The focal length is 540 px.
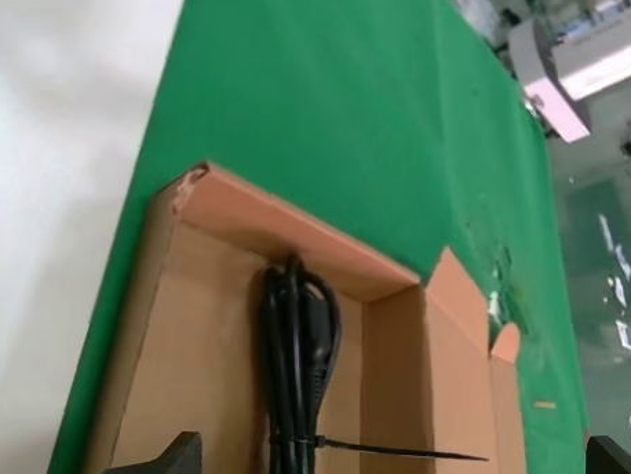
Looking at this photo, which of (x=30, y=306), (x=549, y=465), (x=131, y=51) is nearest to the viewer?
(x=30, y=306)

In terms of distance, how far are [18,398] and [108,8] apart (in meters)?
0.203

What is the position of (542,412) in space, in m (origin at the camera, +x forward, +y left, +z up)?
(0.529, -0.228, -0.177)

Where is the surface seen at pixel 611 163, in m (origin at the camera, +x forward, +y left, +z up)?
(3.869, -2.230, 0.555)

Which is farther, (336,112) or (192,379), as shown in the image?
(336,112)

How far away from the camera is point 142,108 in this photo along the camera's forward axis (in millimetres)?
299

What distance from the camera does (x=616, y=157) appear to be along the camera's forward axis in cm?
402.8

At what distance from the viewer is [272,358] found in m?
0.296

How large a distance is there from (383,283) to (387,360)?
0.166ft

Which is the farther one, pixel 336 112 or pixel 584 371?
pixel 584 371

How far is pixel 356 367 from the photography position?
1.196ft

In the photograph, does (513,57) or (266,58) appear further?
(513,57)

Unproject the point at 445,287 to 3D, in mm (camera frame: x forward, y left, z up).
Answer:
(389, -95, -37)

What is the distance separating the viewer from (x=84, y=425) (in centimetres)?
23.3

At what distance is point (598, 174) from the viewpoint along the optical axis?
3.564 metres

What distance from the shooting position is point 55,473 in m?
0.221

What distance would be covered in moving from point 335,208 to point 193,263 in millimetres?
136

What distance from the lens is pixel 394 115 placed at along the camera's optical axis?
500 millimetres

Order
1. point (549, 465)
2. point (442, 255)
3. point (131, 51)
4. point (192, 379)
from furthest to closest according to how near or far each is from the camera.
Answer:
1. point (549, 465)
2. point (442, 255)
3. point (131, 51)
4. point (192, 379)

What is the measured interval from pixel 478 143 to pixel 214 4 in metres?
0.367

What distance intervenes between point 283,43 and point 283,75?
0.030m

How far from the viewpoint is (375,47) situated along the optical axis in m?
0.512

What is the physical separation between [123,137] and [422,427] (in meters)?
0.235
